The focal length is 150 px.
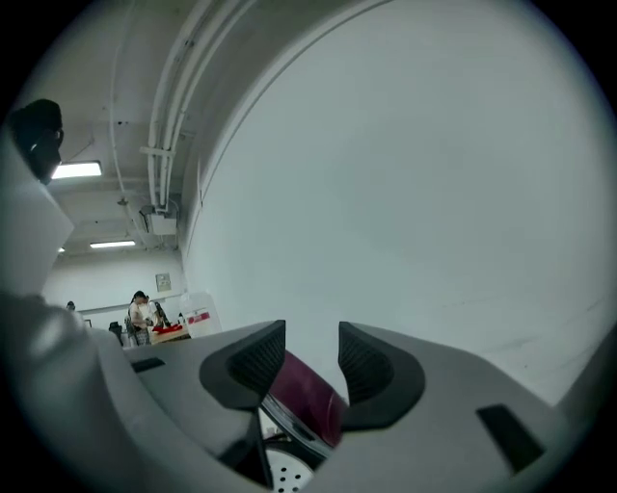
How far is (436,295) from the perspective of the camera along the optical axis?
0.613 feet

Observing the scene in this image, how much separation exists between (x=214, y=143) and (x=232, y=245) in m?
1.159

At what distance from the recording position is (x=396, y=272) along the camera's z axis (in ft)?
0.756

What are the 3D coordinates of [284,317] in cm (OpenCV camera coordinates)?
(-7.9, 22.1, 43.7)

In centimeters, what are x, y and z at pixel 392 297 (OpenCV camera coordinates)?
(15.1, 8.8, 23.5)

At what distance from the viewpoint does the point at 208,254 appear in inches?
40.95

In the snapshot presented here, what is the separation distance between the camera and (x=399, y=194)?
0.219 meters

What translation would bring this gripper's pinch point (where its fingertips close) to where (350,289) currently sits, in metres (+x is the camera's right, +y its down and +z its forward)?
(0.092, 0.032, 0.184)

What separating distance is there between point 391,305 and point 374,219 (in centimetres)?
16.3

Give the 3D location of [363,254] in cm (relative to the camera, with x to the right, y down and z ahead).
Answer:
(10.4, 1.2, 26.9)

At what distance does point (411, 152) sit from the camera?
195mm

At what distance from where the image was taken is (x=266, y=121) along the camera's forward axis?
1.523 ft

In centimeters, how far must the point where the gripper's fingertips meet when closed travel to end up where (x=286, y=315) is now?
36.6

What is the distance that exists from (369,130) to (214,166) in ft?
3.680

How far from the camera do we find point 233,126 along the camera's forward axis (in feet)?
2.244

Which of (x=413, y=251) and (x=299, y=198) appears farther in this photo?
(x=299, y=198)

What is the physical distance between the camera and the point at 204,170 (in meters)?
1.226

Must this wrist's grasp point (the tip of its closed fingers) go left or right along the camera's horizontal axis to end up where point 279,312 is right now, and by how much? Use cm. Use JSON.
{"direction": "left", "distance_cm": 9.5}

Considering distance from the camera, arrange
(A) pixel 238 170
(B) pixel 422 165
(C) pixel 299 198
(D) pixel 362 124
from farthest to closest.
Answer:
(A) pixel 238 170, (C) pixel 299 198, (D) pixel 362 124, (B) pixel 422 165

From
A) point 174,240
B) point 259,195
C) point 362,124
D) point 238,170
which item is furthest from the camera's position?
point 174,240

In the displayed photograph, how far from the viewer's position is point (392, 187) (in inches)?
8.86

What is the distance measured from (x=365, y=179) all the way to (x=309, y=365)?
525 millimetres

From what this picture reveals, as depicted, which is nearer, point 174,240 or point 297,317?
point 297,317

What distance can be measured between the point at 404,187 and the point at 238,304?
0.817 meters

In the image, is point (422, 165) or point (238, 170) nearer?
point (422, 165)

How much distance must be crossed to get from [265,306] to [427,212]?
54.7 cm

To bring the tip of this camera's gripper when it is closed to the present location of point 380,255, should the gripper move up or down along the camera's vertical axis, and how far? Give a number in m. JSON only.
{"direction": "up", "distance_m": 0.040}
